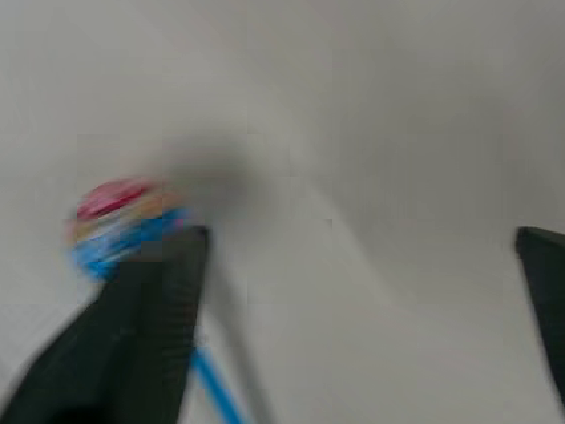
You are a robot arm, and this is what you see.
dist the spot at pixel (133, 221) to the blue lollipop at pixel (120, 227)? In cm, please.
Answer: 0.4 centimeters
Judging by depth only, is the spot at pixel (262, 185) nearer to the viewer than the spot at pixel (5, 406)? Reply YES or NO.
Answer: NO
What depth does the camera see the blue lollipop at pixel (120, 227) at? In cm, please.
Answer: 14.0 centimeters
